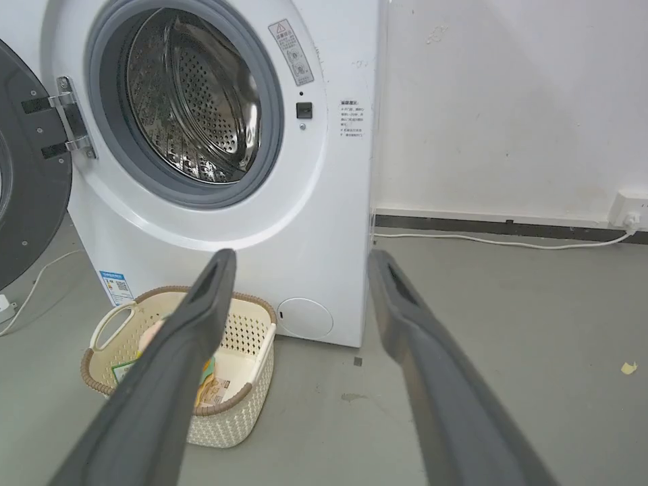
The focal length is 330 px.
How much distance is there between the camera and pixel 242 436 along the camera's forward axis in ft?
1.717

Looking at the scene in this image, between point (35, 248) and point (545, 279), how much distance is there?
1.137 m

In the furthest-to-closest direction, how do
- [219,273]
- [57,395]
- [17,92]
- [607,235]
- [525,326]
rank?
[607,235], [525,326], [57,395], [17,92], [219,273]

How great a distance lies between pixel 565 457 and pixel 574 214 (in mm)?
715

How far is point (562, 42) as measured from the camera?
2.596ft

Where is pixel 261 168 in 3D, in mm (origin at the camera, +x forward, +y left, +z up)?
(519, 100, 119)

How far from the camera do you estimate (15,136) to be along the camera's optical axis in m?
0.453

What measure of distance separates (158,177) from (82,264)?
65.5cm

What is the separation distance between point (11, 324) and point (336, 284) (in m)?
0.876

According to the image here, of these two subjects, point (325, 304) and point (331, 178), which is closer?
point (331, 178)

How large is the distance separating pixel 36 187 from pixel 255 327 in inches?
17.82

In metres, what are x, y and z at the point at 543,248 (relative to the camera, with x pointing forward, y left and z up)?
(1.016, -0.636, -0.016)

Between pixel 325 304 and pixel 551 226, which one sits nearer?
pixel 325 304

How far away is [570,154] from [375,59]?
2.583 feet

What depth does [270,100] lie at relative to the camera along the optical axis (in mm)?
461

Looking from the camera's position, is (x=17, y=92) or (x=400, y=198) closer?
(x=17, y=92)

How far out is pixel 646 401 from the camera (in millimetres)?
606

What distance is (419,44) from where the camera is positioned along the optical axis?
0.845m

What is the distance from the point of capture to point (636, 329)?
2.450 ft

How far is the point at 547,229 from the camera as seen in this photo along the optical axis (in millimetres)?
1034

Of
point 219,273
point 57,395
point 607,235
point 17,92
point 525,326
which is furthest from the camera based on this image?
point 607,235

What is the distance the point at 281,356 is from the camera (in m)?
0.700

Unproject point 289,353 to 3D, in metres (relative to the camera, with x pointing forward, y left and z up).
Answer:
(0.707, 0.076, -0.235)
